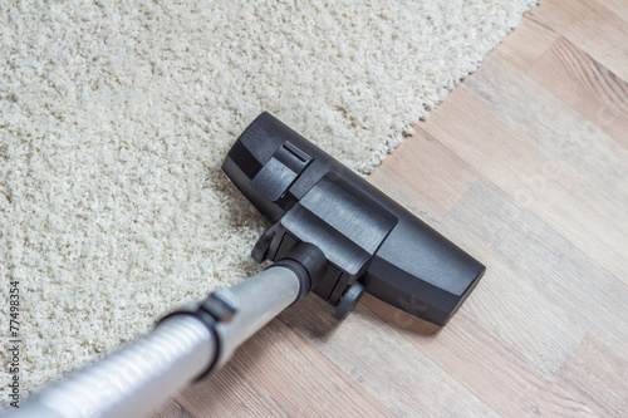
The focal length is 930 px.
- In this picture, how far from the camera is the black vacuum nozzle? (in millimeters)
= 872
- What's the overall length of the black vacuum nozzle? (in millimeters)
= 265
